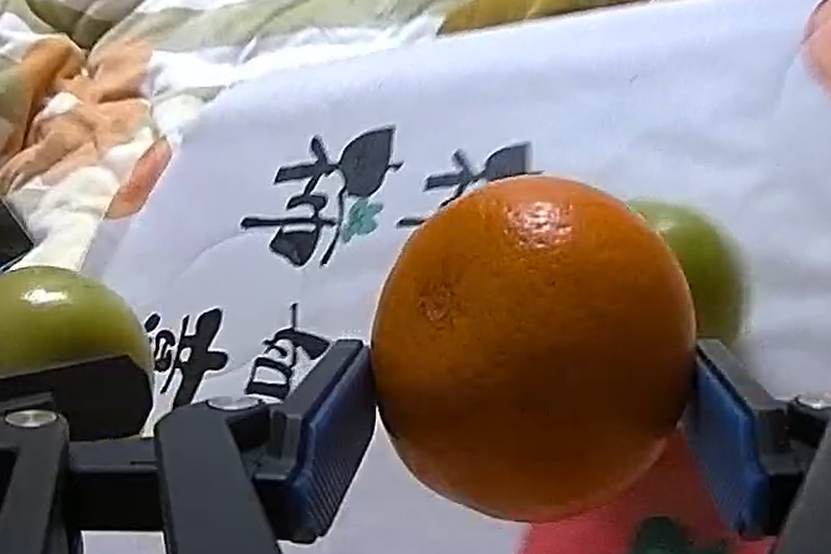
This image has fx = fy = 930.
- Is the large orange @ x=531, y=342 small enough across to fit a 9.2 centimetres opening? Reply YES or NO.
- YES
